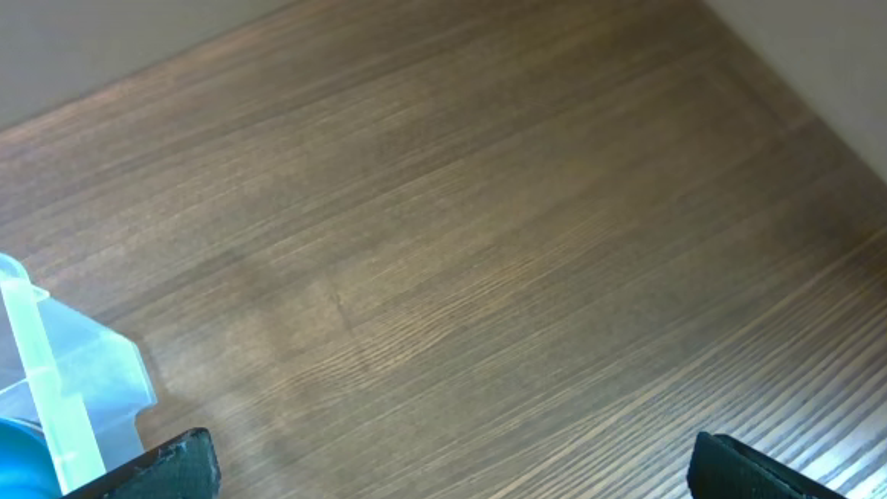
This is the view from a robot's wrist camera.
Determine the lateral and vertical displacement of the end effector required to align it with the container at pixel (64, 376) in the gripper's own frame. It's 222mm to the left and 93mm down.
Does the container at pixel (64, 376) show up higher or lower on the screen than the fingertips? The container at pixel (64, 376) is higher in the picture.
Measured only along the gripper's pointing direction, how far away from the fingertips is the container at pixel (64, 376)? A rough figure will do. I'd say 149mm.
